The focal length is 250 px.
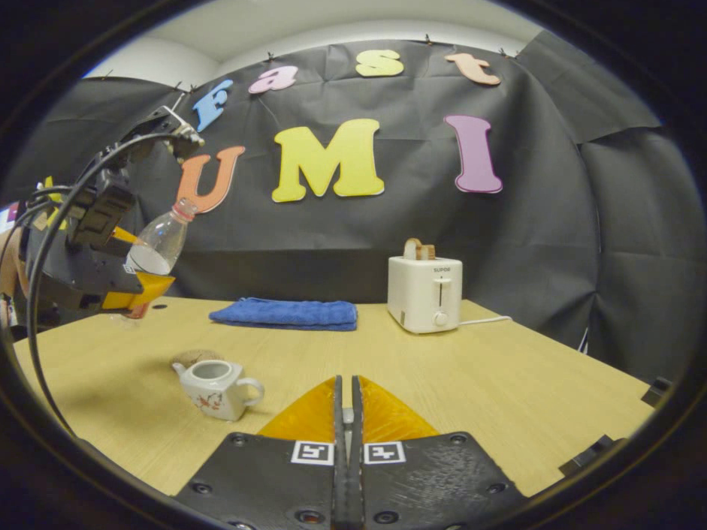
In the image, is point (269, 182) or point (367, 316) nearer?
point (367, 316)

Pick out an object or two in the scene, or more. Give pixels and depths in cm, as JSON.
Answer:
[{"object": "toaster", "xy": [424, 294], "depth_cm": 44.3}, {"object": "black cloth wall", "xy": [542, 242], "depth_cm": 56.8}, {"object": "folded blue towel", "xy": [285, 312], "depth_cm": 54.4}, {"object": "light wooden table", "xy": [505, 386], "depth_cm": 23.1}]

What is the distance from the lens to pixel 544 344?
324 millimetres

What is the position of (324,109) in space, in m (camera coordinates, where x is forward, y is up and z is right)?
(0.699, 0.645, -0.101)

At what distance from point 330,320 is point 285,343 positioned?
120 mm

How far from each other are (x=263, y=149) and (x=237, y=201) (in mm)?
242

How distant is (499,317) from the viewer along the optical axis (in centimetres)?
52.0

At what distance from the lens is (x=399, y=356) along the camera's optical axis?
1.198 ft

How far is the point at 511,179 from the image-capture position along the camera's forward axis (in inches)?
22.41

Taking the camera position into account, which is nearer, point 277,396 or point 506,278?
point 277,396

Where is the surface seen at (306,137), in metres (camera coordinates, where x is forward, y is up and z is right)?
(0.710, 0.498, -0.160)

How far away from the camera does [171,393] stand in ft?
0.650

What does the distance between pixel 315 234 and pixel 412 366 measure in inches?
20.37

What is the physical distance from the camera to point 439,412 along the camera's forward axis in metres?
0.204

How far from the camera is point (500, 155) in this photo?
0.566m

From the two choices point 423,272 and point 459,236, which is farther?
point 459,236

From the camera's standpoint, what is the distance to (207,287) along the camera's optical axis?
76.1 cm

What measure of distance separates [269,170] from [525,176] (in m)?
0.840
